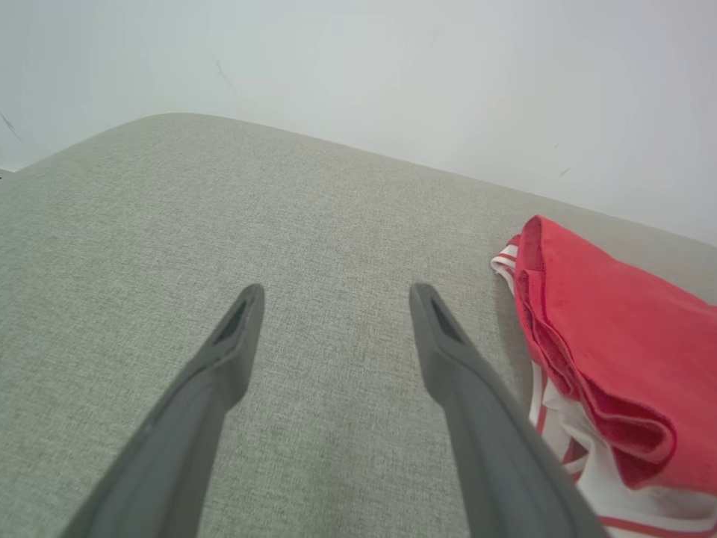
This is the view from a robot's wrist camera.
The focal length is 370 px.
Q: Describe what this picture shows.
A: Two grey gripper fingers reach over a grey textured surface, with folded red cloth and white cloth with red stripes at the right and a pale wall behind.
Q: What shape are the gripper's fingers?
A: Long and narrow, with rounded tips
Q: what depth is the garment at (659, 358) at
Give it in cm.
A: 20.2 cm.
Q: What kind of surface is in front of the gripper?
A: It is a flat, grey surface with a fine, fabric-like texture.
